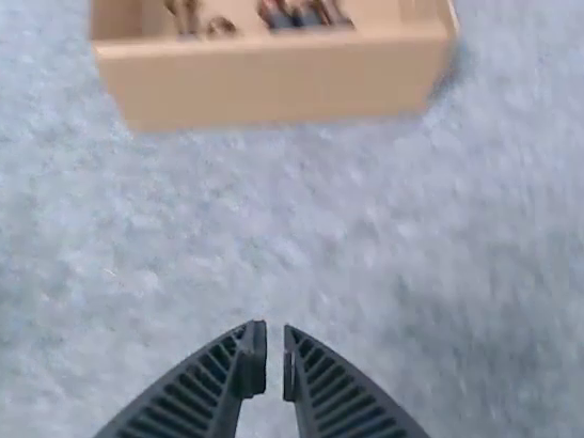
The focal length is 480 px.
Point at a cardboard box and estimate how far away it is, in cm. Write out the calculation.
Position in the image: (377, 68)
Opposite edges: (98, 65), (447, 65)
Apparent span = 447 - 98 = 349 px
True span ≈ 18.9 cm
Distance = focal length * true span / apparent span = 480 * 18.9 / 349 = 26.0 cm
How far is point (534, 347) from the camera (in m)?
0.25
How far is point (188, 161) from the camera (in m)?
0.30
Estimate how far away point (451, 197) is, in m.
0.29
